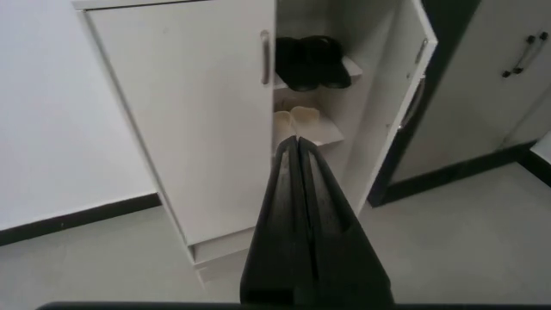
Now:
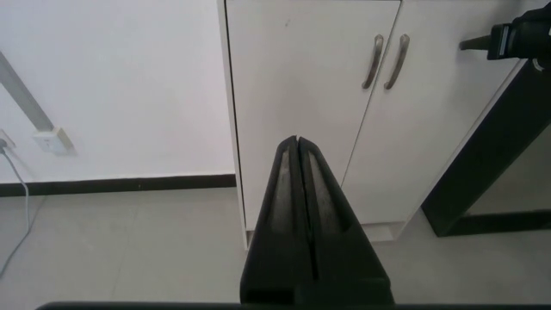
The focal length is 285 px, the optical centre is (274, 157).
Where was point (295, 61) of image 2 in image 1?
[185, 67]
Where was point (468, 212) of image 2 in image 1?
[392, 180]
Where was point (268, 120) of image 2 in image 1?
[174, 131]
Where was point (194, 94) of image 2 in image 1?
[101, 114]
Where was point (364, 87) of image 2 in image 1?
[264, 83]
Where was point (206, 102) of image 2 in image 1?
[117, 121]
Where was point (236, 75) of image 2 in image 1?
[124, 90]
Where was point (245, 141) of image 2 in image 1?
[157, 157]
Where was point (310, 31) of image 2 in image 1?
[191, 35]
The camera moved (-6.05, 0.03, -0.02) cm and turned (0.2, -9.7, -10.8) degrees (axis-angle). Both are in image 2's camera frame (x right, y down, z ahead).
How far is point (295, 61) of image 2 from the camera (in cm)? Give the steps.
Match in image 1: (185, 67)
Lens distortion: small
With the camera's turn undone = (185, 67) rotated by (-0.2, 9.7, 10.8) degrees = (253, 61)
Parallax in x = 253 − 295 = -42 px
Pixels from centre = 253 − 274 = -21 px
Depth = (focal length × move right − pixels from centre × move ahead) / parallax = (285 × (-6.05) − (-21) × (-0.02)) / (-42) = (-1724.25 − 0.42) / (-42) = -1724.67 / (-42) = 41.1 cm
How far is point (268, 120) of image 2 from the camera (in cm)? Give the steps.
Match in image 1: (174, 131)
Lens distortion: small
With the camera's turn undone = (174, 131) rotated by (-0.2, 9.7, 10.8) degrees = (232, 120)
Parallax in x = 232 − 268 = -36 px
Pixels from centre = 232 − 274 = -42 px
Depth = (focal length × move right − pixels from centre × move ahead) / parallax = (285 × (-6.05) − (-42) × (-0.02)) / (-36) = (-1724.25 − 0.84) / (-36) = -1725.09 / (-36) = 47.9 cm
